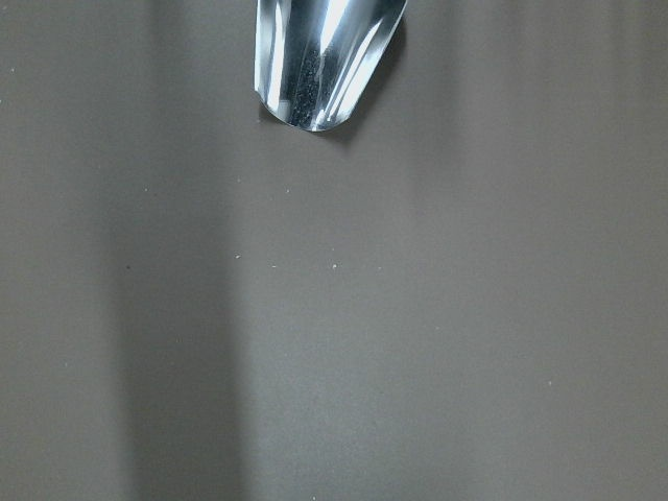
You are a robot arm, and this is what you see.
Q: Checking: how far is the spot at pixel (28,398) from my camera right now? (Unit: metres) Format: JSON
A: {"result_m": 0.356}
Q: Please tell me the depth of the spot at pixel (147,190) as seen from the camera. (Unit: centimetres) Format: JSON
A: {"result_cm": 34.7}
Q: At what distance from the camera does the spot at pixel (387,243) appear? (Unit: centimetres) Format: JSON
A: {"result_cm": 35.6}
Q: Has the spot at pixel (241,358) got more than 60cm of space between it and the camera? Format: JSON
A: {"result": false}
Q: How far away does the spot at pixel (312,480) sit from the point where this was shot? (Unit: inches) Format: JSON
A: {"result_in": 14.5}
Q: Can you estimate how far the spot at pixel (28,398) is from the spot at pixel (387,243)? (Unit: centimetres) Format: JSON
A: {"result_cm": 28.9}
